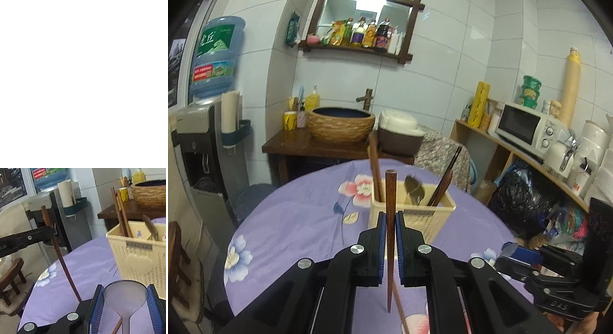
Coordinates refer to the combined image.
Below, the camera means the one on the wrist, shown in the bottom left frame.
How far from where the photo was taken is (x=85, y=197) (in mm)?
1048

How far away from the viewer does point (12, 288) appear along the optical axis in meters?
0.714

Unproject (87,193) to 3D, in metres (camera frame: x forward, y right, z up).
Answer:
(1.054, 0.014, 0.427)

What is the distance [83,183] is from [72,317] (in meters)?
1.089

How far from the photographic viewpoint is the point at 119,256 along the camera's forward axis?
0.985 ft

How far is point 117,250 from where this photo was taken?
0.973 ft

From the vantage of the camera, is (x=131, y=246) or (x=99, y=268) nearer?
(x=131, y=246)

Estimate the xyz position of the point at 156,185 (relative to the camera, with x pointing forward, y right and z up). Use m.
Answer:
(0.931, 0.519, 0.499)

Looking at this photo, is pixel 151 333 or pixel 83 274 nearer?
pixel 151 333

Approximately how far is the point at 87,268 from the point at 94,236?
796 mm

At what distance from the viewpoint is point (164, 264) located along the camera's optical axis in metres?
0.226

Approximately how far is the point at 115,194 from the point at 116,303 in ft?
0.871

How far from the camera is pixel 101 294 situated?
0.109m

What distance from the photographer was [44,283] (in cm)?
49.8

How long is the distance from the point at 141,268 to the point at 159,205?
0.641 metres

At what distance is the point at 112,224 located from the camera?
100.4 centimetres

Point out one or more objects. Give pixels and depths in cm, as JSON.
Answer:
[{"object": "bench", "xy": [6, 275], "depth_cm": 62.3}, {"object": "utensil basket", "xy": [147, 261], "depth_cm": 25.2}, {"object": "spoon", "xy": [125, 295], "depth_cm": 10.5}]

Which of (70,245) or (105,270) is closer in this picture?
(105,270)
